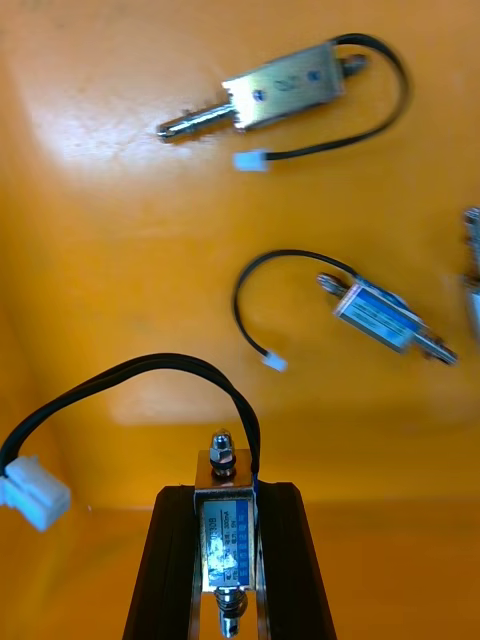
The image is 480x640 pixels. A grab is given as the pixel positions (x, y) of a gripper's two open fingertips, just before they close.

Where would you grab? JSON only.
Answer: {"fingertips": [[190, 46], [368, 139]]}

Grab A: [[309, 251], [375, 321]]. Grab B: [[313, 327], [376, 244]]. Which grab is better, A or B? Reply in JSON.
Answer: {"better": "B", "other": "finger_hits_object"}

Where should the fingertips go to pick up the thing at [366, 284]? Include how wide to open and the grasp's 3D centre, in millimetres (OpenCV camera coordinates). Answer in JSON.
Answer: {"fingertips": [[348, 350], [418, 268]], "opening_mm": 38, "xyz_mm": [54, 0, 141]}

